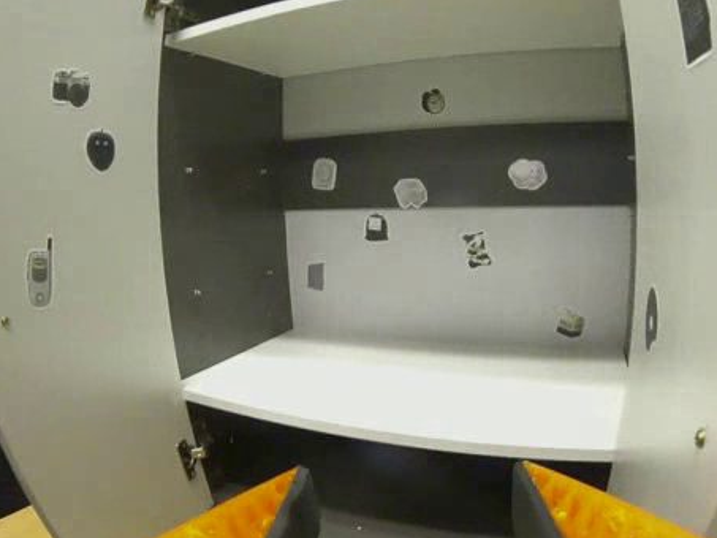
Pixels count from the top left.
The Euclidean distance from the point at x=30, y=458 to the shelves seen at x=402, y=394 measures 419 mm.
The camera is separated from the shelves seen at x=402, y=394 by 557 mm.
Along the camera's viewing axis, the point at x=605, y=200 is 561 mm out.
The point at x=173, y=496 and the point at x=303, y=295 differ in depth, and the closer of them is the point at x=173, y=496.
